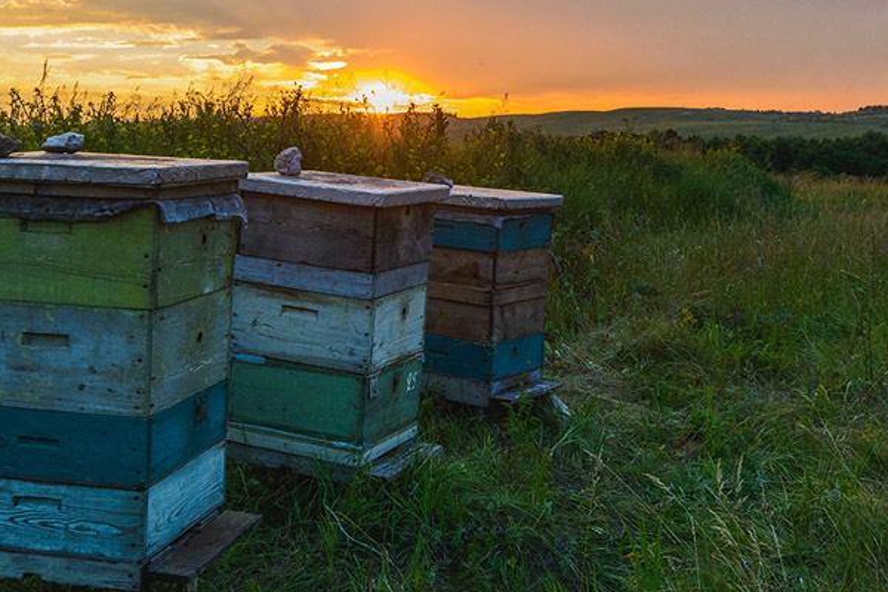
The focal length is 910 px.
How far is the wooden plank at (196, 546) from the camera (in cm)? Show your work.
Edge pixels: (163, 578), (248, 512)
Real size ≈ 33.9 cm
Apparent size = sqrt((248 - 163)^2 + (578 - 512)^2) = 108 px
Depth = focal length * real size / apparent size = 910 * 33.9 / 108 = 285.6 cm
